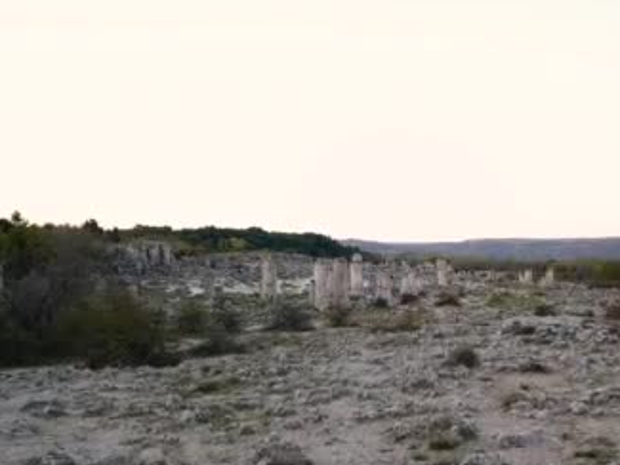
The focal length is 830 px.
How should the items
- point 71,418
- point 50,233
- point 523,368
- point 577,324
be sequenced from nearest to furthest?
point 71,418
point 523,368
point 577,324
point 50,233

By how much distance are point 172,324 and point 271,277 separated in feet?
33.0

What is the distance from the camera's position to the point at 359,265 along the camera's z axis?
36.7 m

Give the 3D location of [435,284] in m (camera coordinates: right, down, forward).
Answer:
(7.07, 2.95, 46.02)

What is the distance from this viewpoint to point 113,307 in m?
20.5

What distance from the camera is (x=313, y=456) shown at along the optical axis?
10.1 m

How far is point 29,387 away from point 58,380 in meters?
1.04

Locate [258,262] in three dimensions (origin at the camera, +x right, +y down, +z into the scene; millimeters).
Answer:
(-4259, 2509, 70365)

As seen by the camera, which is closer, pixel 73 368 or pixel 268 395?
pixel 268 395

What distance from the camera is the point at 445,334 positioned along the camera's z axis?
22.6 m

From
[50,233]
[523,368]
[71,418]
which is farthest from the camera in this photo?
[50,233]

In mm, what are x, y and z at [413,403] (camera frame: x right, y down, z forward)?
(1655, 2747, 13157)

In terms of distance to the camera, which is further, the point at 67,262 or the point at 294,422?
the point at 67,262

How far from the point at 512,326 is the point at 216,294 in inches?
654

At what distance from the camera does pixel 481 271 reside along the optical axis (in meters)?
74.3

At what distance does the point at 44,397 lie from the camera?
1463cm

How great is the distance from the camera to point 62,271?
24.7 metres

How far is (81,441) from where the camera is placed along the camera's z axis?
1149 cm

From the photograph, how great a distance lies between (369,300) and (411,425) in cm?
2330

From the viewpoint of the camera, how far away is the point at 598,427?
36.0 feet

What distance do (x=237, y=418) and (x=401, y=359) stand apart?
6.37 meters

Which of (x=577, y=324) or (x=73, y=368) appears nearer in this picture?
(x=73, y=368)

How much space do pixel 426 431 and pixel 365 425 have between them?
111cm
